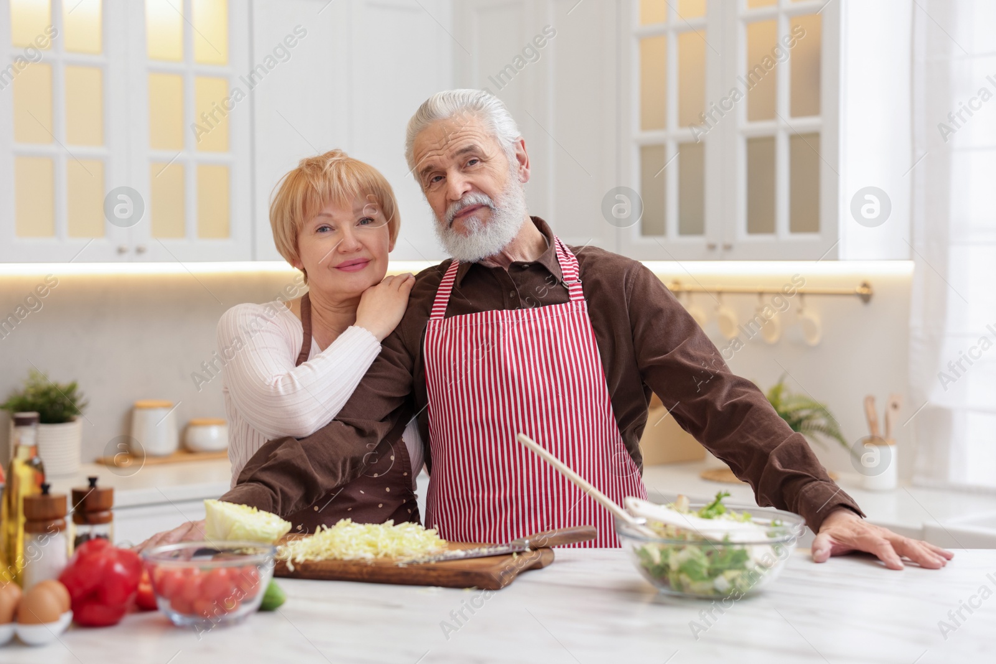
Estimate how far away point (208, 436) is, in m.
3.359
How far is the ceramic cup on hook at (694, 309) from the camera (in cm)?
344.9
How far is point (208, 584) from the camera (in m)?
1.113
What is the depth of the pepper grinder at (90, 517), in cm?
117.5
